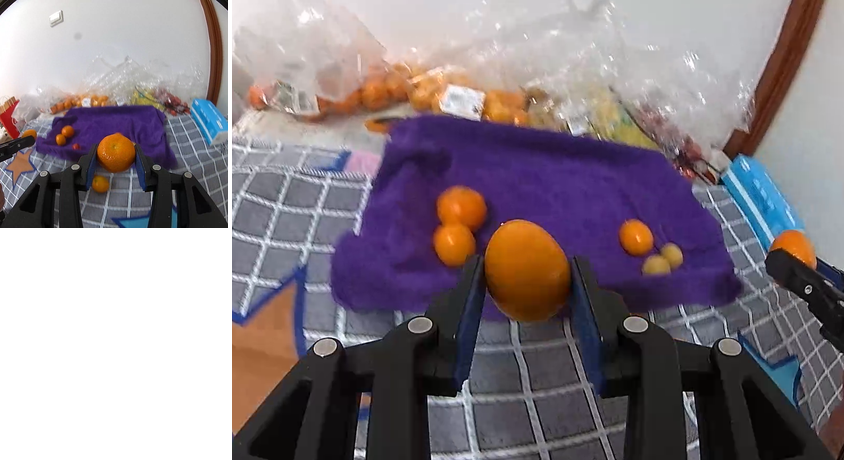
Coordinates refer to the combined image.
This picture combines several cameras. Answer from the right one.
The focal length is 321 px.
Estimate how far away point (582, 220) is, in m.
0.325
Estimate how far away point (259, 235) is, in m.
0.198
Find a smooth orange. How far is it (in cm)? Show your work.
Pixel: (525, 268)
Endpoints: (485, 270), (570, 270)
Apparent size = 570 - 485 = 85 px
Real size ≈ 3.0 cm
Depth = focal length · real size / apparent size = 321 · 3.0 / 85 = 11.3 cm
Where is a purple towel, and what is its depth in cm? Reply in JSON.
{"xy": [558, 175], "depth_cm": 37.0}
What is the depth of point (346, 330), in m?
0.172
